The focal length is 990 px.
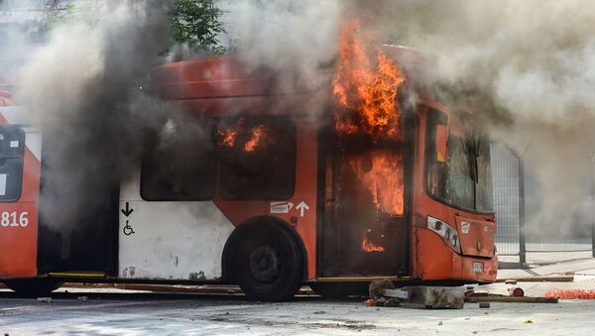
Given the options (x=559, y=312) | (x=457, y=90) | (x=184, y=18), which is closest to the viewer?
(x=559, y=312)

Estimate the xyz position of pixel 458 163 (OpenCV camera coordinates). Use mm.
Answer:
(2054, -63, 12664)

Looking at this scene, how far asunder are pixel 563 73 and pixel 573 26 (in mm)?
533

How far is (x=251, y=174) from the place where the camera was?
1255cm

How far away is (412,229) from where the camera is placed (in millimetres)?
11922

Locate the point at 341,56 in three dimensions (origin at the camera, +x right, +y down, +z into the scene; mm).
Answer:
(534, -1344, 12023)

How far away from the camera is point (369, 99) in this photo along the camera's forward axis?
12031 mm

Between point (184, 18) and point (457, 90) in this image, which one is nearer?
point (457, 90)

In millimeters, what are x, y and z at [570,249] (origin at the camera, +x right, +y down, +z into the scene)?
(6199, 1845, 22547)

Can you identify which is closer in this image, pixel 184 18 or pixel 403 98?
pixel 403 98

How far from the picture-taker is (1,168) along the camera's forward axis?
548 inches

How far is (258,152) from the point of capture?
12531 mm

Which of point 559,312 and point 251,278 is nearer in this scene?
point 559,312

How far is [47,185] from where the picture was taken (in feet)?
44.6

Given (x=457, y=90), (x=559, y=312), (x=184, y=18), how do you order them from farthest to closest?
(x=184, y=18), (x=457, y=90), (x=559, y=312)

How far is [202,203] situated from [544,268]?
925 centimetres

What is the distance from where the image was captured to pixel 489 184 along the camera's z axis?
44.4 ft

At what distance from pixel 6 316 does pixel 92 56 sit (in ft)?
13.9

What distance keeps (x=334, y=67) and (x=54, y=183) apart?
4.29 meters

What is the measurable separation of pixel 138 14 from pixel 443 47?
173 inches

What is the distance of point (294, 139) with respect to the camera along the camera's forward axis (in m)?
12.4

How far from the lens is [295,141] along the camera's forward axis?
12.4 meters

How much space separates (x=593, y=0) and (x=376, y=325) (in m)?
4.43
